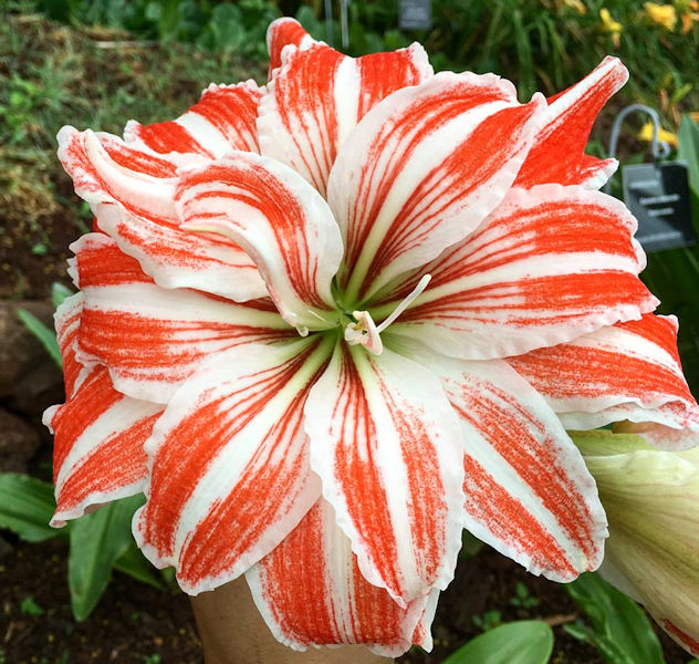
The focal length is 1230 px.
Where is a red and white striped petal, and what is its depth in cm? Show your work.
Position in the image: (530, 278)
Edge pixels: (390, 329), (634, 240)
Size in the image = sqrt((634 - 390)**2 + (329 - 240)**2) = 260 px
Real size ~ 7.5 cm
Distance from the camera = focal length * real size / size in the image = 1230 * 7.5 / 260 = 35.5 cm
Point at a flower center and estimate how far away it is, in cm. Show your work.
Position in the image: (372, 329)
Edge pixels: (350, 344), (430, 278)
Size in the image = sqrt((430 - 350)**2 + (344 - 278)**2) = 104 px
Real size ~ 3.0 cm
Distance from the camera = focal length * real size / size in the image = 1230 * 3.0 / 104 = 35.5 cm
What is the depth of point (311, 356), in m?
0.376
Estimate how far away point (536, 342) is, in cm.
34.8
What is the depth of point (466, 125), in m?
0.356
